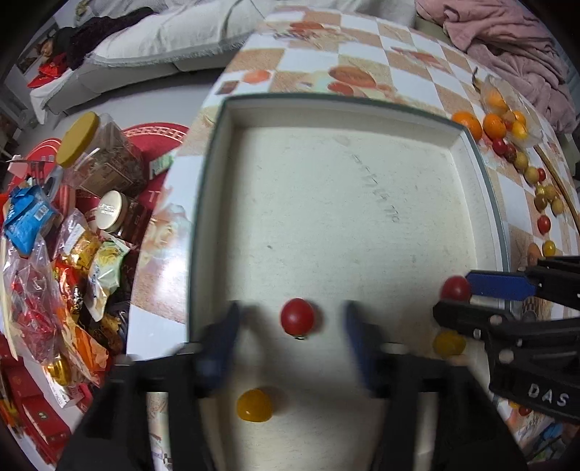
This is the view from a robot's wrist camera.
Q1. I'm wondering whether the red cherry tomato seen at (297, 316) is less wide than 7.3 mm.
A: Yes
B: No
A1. B

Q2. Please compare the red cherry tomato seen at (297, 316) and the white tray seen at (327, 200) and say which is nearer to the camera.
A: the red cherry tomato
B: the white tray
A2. A

